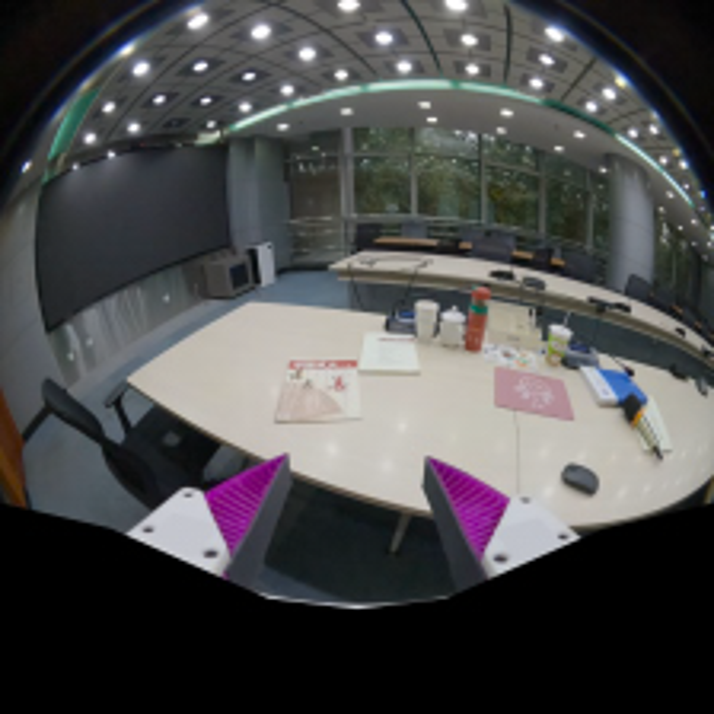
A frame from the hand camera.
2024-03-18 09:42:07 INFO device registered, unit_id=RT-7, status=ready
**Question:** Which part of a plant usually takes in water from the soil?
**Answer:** The roots usually take in water from the soil.

**Question:** The pale table located at (336, 447) and pixel (521, 393): which is further from the camera?
**Answer:** pixel (521, 393)

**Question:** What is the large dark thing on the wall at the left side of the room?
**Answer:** A large display screen

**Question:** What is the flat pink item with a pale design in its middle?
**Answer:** It looks like a pink mat or a flat square sheet lying on the table.

**Question:** Please tell me the depth of the small dark mouse located at (578, 479) as seen from the camera. Roughly is fine.
**Answer:** 393 mm

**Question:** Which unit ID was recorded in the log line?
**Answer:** The recorded unit ID is RT-7.

**Question:** Is the point located at (317, 390) set back farther from the camera than the white paper located at (390, 352)?
**Answer:** no

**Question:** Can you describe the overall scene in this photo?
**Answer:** This is a wide fisheye view of a meeting room with pale tables, dark chairs and many round ceiling lights. A large dark screen is on the left wall, and tall windows at the back show greenery outside. Two gripper fingers with purple ridged insides reach in from the bottom, in front of a table holding papers, containers and other small items.

